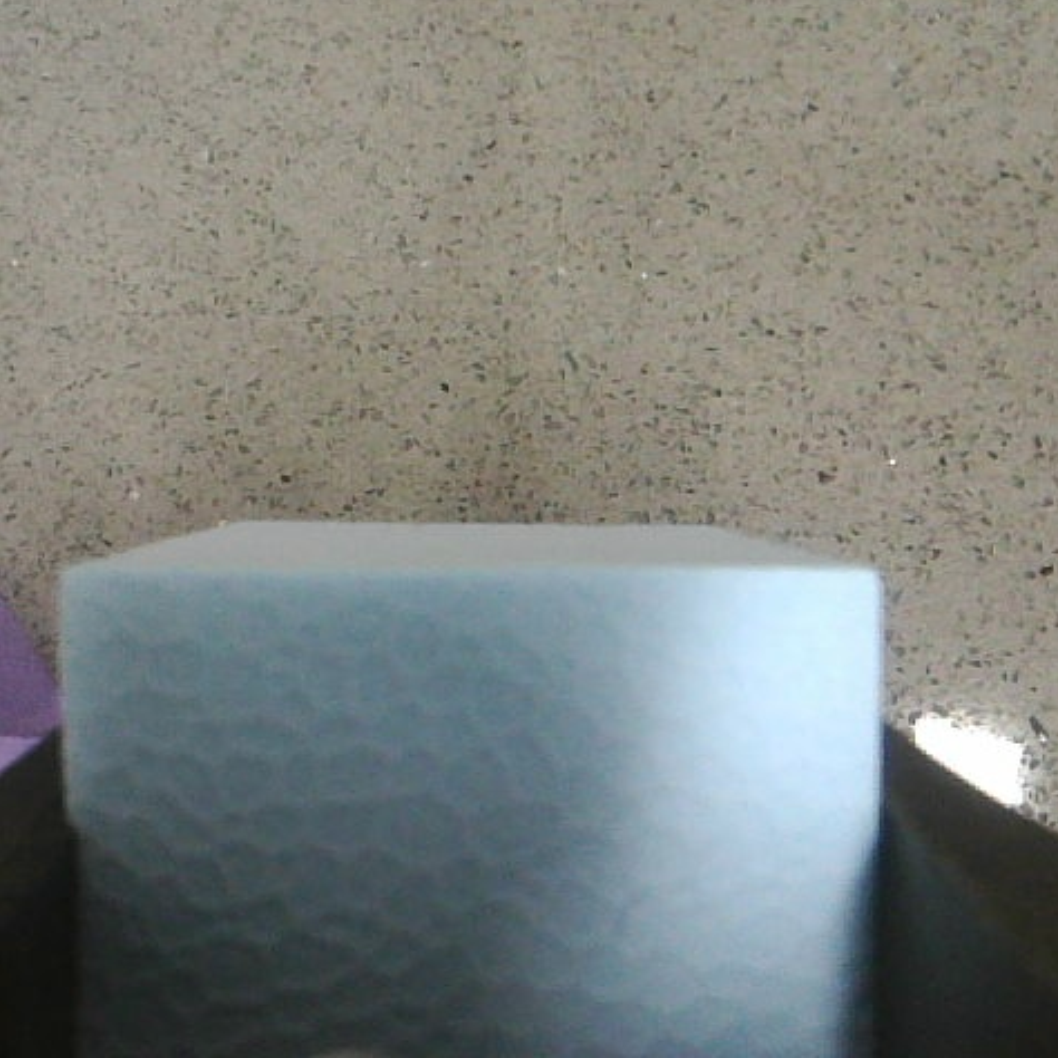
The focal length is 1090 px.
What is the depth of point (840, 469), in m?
0.256
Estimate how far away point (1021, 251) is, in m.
0.265
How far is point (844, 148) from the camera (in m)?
0.278
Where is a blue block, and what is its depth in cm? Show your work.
Pixel: (425, 791)
Opposite edges: (68, 790), (878, 790)
Size in pixels = 878 - 68 = 810 px
Actual size ≈ 6.0 cm
Depth = focal length * actual size / size in pixels = 1090 * 6.0 / 810 = 8.1 cm
